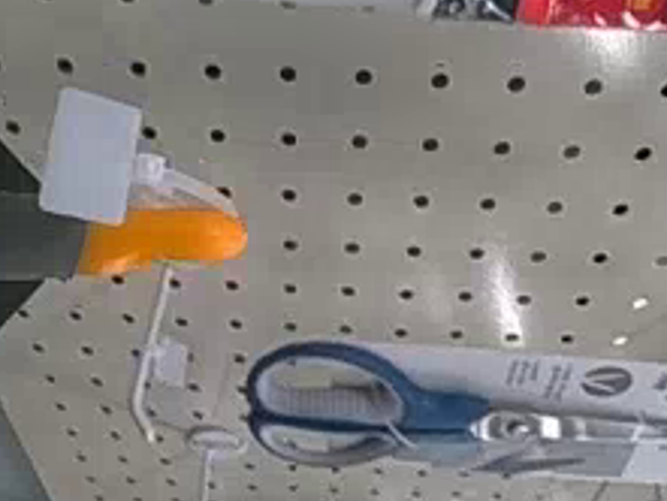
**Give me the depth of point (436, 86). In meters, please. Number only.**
0.250

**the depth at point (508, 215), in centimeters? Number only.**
29.2

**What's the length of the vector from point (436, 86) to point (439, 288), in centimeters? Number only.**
11.0

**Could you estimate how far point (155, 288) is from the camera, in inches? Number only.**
12.9

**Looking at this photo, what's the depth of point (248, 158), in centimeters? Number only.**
27.5

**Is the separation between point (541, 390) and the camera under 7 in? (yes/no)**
No

